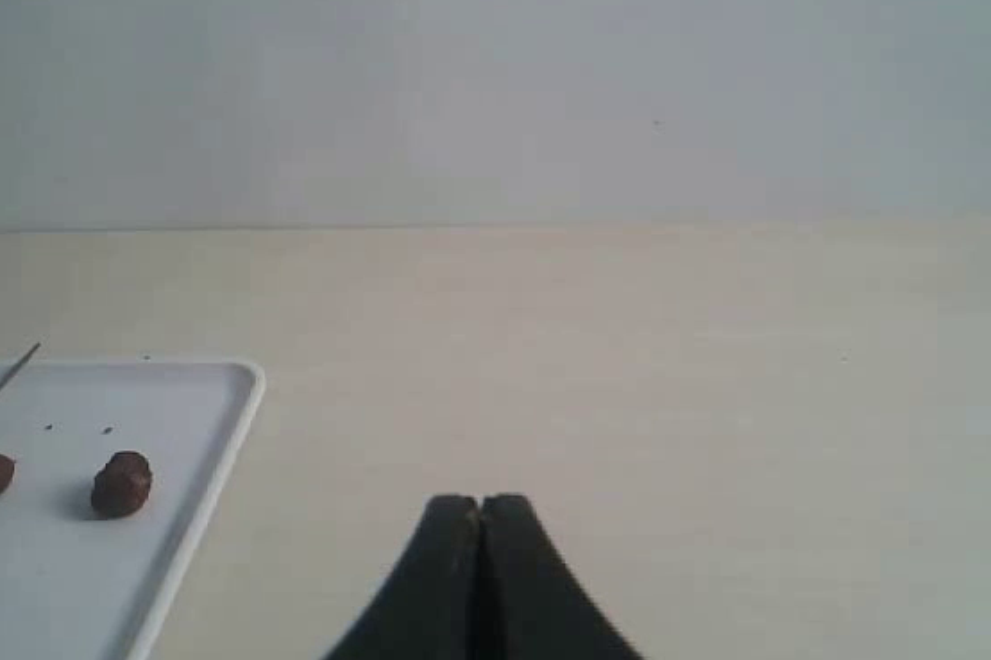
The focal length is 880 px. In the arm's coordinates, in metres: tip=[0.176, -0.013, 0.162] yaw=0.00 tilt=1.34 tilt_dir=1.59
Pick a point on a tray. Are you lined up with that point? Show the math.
Tray: at (70, 637)
Going straight down, the gripper lands: below the picture
Offset right in the picture: about -0.170 m
Offset up in the picture: about 0.142 m
Picture right, in the arm's axes = (cos(yaw), sin(yaw)) = (cos(0.00), sin(0.00)) = (1.000, 0.000)
Picture up, in the arm's axes = (-sin(yaw), cos(yaw)) = (0.000, 1.000)
Move = offset right * picture right + offset up * picture up = -0.170 * (1.000, 0.000) + 0.142 * (0.000, 1.000) = (-0.170, 0.142) m
New position = tip + move = (0.176, -0.013) + (-0.170, 0.142) = (0.006, 0.129) m
Length of the move = sqrt((-0.170)^2 + 0.142^2) = 0.222 m
Lined up (within 0.02 m)? 0.222 >= 0.02, so no
